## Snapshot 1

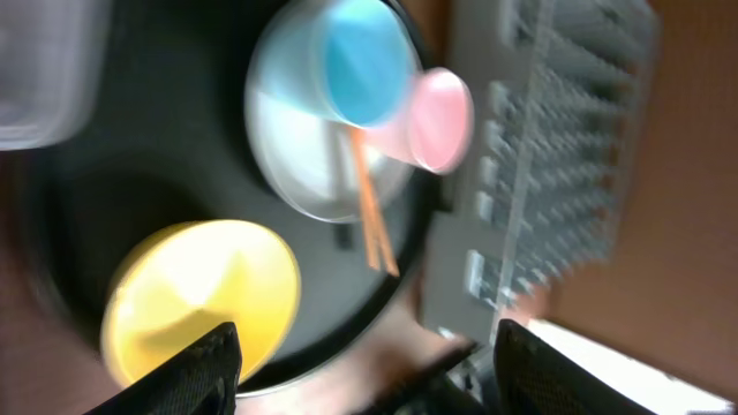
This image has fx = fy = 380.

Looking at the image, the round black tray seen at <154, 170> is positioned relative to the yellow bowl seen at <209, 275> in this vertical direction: up.
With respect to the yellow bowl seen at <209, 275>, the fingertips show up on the right side of the frame.
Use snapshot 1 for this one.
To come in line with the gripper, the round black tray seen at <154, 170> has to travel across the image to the right.
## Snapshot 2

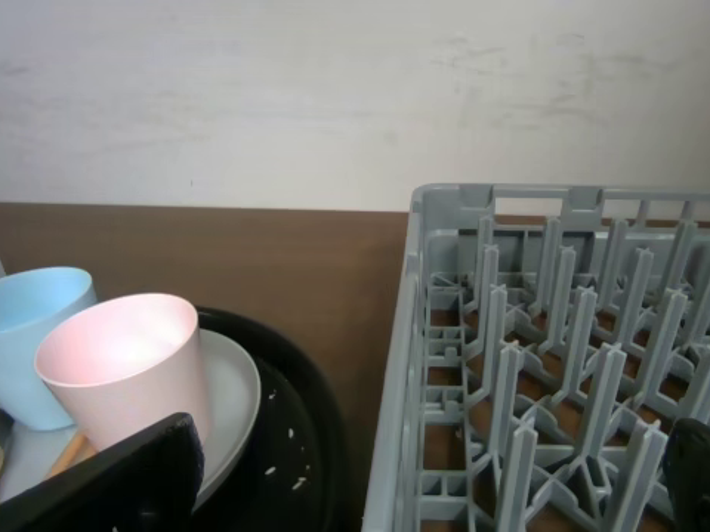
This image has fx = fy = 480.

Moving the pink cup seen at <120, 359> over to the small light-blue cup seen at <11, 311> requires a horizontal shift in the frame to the left.
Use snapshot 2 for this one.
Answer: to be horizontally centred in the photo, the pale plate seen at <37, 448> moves right.
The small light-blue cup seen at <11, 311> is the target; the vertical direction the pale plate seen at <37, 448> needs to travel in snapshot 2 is up.
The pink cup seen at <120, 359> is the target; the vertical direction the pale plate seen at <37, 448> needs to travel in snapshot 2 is up.
